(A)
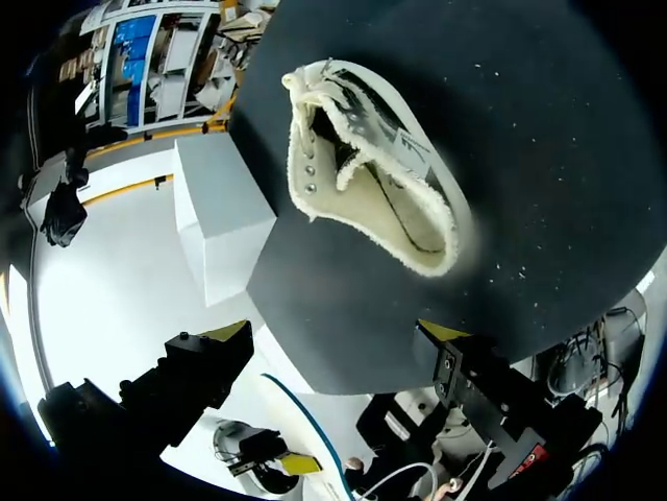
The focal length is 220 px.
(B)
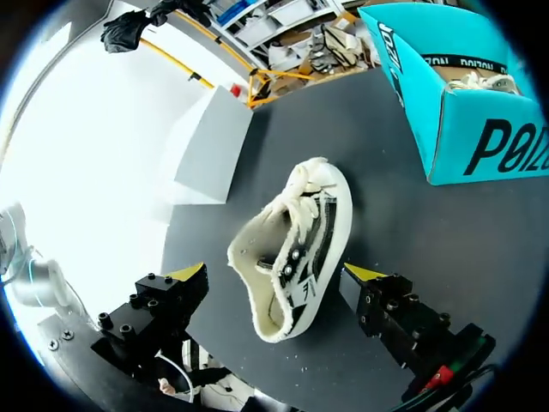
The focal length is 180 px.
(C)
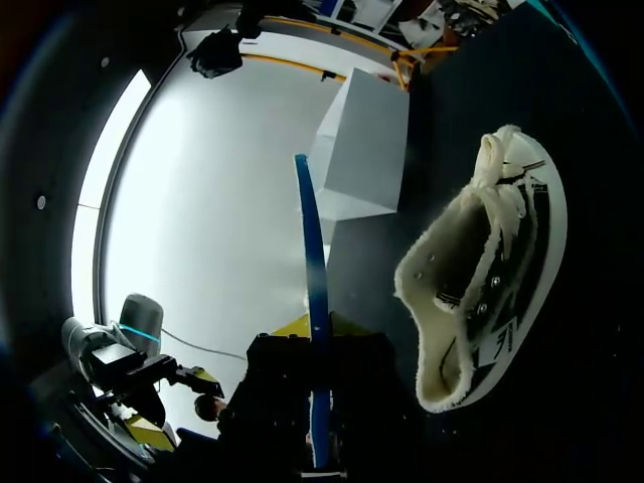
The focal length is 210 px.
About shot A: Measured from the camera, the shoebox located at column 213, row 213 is 32.8 cm away.
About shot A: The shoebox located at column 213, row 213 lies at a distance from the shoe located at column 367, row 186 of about 26.6 cm.
